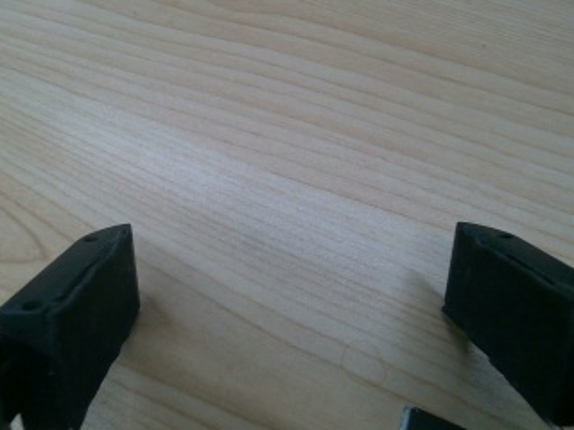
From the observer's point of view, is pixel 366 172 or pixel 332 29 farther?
pixel 332 29

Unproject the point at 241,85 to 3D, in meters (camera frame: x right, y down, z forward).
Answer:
(-0.017, -0.047, 0.141)

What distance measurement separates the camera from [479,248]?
0.267 ft

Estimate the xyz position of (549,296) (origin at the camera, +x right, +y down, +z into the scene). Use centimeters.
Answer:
(4.3, 1.3, 6.6)

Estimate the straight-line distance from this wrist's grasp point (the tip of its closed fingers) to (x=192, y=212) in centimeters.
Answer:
3.0

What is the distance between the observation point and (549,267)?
0.233 ft

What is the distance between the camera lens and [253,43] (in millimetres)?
152

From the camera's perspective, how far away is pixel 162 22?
0.509 ft

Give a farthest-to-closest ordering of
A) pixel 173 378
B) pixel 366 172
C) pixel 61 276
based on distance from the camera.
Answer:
pixel 366 172
pixel 173 378
pixel 61 276

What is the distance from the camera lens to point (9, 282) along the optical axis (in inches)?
3.90

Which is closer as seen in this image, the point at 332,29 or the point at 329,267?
the point at 329,267

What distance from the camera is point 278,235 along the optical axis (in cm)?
11.3

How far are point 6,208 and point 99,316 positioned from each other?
67mm

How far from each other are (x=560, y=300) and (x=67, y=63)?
163 mm

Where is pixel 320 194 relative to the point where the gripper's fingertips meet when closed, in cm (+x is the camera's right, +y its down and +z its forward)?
(0.9, -1.5, 0.8)

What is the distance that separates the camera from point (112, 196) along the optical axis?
114 mm

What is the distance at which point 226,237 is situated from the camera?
0.364ft

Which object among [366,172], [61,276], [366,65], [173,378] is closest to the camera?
[61,276]

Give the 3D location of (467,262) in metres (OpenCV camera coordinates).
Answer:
(0.038, 0.010, 0.085)

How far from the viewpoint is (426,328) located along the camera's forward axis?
0.103 metres

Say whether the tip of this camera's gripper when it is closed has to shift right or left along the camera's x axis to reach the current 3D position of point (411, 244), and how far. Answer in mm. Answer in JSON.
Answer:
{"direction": "right", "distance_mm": 35}

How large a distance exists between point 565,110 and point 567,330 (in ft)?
0.376

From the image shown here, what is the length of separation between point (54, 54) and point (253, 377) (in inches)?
5.43

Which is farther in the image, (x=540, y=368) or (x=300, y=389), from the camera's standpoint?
(x=300, y=389)

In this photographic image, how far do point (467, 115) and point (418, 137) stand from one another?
0.022 m

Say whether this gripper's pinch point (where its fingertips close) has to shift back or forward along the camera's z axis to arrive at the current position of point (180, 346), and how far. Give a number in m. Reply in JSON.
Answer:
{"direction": "back", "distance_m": 0.017}

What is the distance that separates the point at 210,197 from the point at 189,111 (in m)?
0.036
